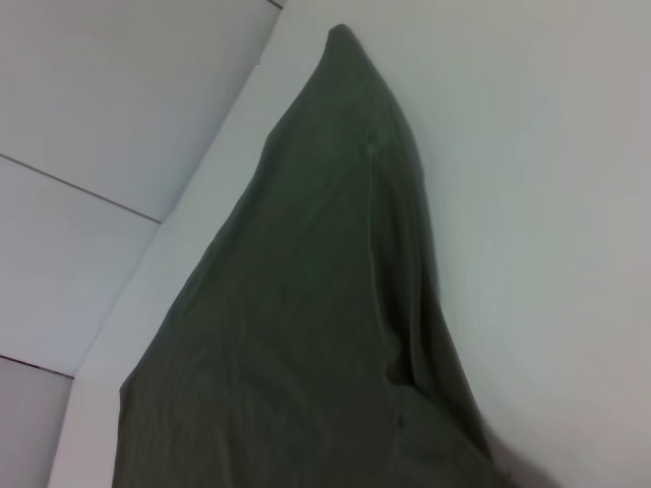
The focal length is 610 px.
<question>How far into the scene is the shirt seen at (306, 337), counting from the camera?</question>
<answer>417mm</answer>
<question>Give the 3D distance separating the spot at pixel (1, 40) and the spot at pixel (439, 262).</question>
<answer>766mm</answer>
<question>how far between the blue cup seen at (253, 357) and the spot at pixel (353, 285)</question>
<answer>I don't see a blue cup.</answer>
